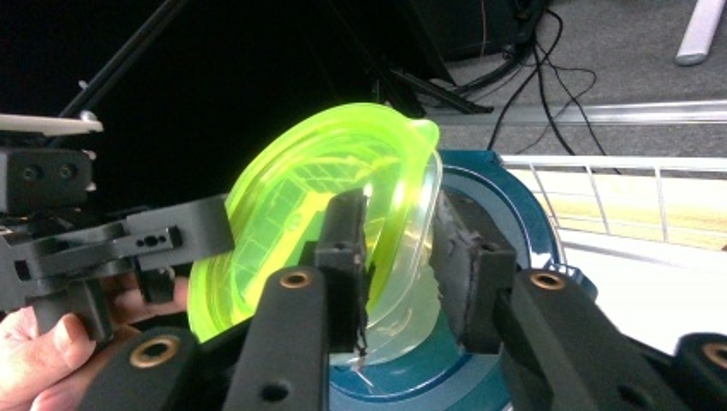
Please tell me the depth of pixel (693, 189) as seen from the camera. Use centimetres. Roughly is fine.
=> The depth is 37cm.
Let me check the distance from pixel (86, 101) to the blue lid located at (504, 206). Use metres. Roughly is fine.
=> I'd say 1.08m.
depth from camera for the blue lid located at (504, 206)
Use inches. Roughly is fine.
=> The depth is 7in.
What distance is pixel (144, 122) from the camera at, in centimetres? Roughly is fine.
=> 101cm, roughly.
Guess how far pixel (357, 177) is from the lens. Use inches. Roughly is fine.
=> The camera is 6in from pixel (357, 177).
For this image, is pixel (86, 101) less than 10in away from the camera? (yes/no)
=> No.
